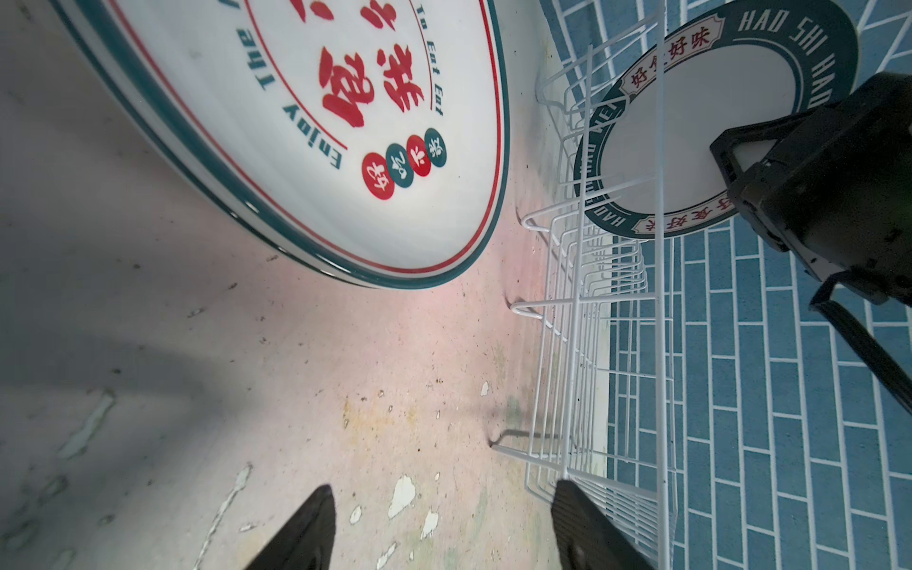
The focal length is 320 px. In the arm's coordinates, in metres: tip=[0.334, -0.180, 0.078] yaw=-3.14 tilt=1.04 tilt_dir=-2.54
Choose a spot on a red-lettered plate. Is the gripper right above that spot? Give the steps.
Red-lettered plate: pixel (306, 124)
Going straight down, the gripper lands at: (307, 448)
Offset right in the picture ≈ -0.015 m
Offset up in the picture ≈ 0.114 m
Picture right, in the arm's axes = (cos(yaw), sin(yaw)) = (cos(-3.14), sin(-3.14)) = (-1.000, -0.002)
Picture up, in the arm's axes = (-sin(yaw), cos(yaw)) = (0.002, -1.000)
Move = offset right × picture right + offset up × picture up = -0.015 × (-1.000, -0.002) + 0.114 × (0.002, -1.000) = (0.015, -0.114) m
New position = tip + move = (0.334, -0.180) + (0.015, -0.114) = (0.349, -0.294) m
Length of the move = √(0.015² + (-0.114)²) = 0.115 m
Lined up (within 0.02 m)? 0.115 ≥ 0.02, so no
